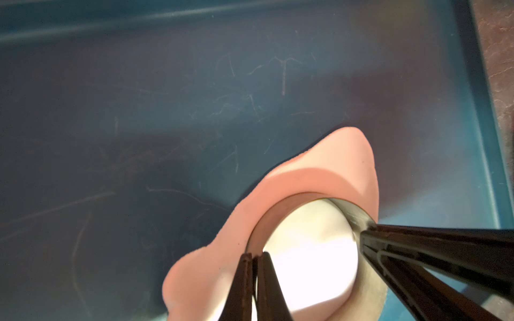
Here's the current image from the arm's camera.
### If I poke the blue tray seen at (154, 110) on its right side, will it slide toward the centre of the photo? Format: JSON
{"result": "no"}

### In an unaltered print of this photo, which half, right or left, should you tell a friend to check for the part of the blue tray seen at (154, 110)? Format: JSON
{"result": "left"}

